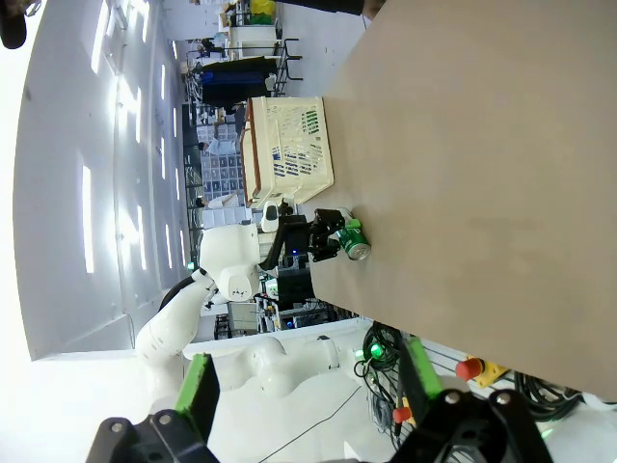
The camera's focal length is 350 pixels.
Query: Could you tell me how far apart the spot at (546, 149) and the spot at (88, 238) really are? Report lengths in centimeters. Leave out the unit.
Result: 337
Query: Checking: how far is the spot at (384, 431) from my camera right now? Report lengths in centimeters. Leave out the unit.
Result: 105
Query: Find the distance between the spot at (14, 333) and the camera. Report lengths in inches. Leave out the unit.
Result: 62
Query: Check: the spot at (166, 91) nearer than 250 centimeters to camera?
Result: No
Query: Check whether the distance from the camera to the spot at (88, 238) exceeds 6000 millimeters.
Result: No
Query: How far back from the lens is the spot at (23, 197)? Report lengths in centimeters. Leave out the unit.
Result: 179
